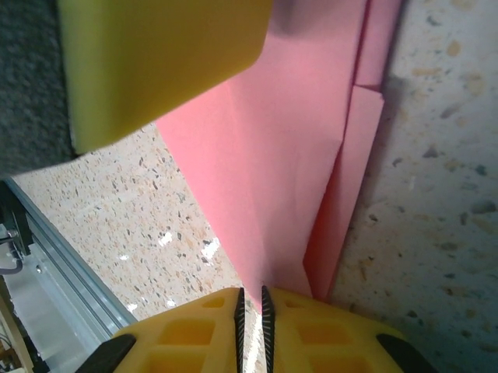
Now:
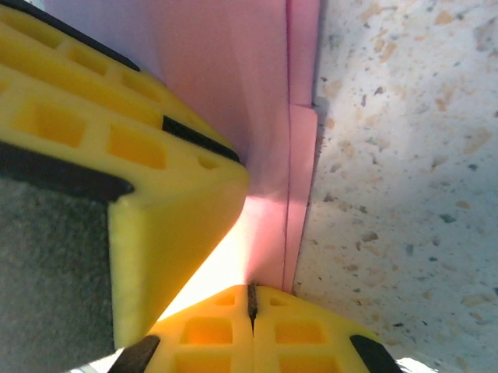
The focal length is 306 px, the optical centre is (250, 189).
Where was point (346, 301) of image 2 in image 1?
[432, 287]
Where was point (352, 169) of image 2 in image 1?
[476, 113]
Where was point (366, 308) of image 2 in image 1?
[458, 299]
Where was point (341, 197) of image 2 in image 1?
[450, 153]
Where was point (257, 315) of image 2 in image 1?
on the gripper
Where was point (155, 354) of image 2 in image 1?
on the gripper
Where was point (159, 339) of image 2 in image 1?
on the gripper
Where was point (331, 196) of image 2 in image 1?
[435, 150]
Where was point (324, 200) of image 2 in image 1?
[424, 155]
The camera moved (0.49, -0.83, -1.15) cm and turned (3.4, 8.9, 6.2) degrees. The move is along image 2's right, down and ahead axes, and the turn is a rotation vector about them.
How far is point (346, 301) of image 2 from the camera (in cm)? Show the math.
Match in image 1: (432, 287)
Lens distortion: small
With the camera's turn undone = (432, 287) rotated by (-3.4, -8.9, -6.2) degrees = (385, 282)
Shift in x = 385 - 346 = 39 px
Pixels from centre = 385 - 250 = 135 px
Depth = (focal length * move right - pixels from centre * move ahead) / shift = (306 * 0.49 - 135 * (-1.15)) / 39 = (149.94 - (-155.25)) / 39 = 305.19 / 39 = 7.8 cm
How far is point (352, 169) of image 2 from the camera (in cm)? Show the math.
Match in image 1: (476, 113)
Lens distortion: small
With the camera's turn undone = (476, 113) rotated by (-3.4, -8.9, -6.2) degrees = (400, 119)
Shift in y = 119 - 169 = -50 px
Pixels from centre = 119 - 189 = -70 px
Depth = (focal length * move down - pixels from centre * move ahead) / shift = (306 * (-0.83) - (-70) * (-1.15)) / (-50) = (-253.98 - 80.5) / (-50) = -334.48 / (-50) = 6.7 cm
